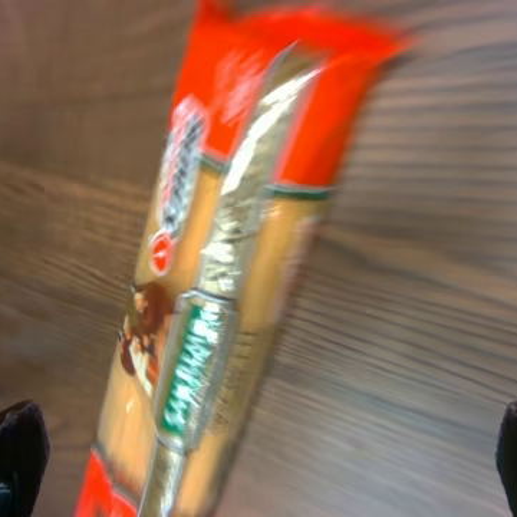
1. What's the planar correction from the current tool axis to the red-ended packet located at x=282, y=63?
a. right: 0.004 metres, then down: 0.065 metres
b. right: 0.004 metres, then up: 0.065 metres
b
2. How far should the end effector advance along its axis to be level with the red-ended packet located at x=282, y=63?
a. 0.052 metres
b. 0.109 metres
b
